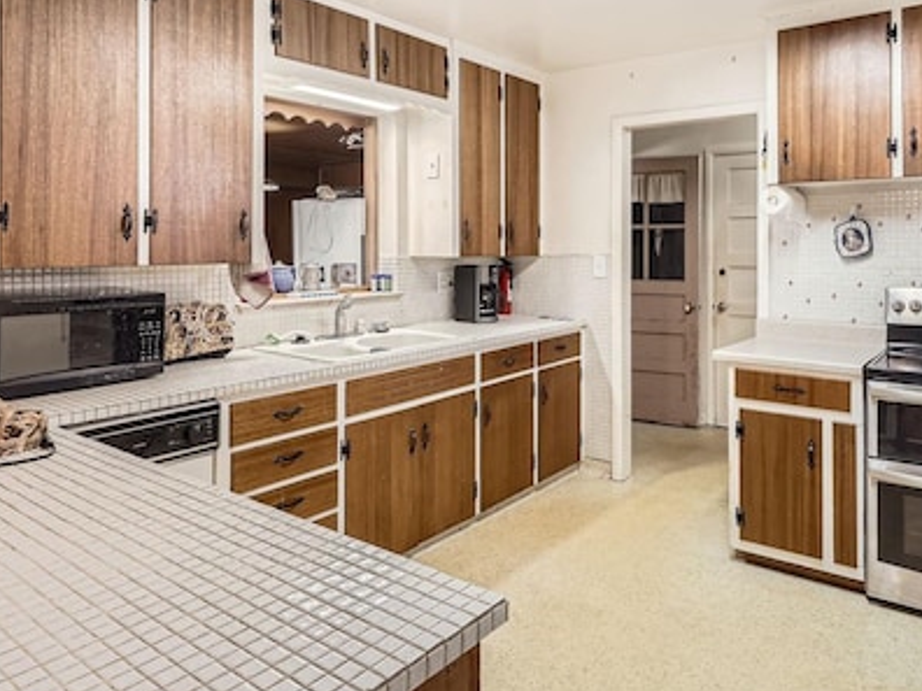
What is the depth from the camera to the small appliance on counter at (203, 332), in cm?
265.4
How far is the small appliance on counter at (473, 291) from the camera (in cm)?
400.4
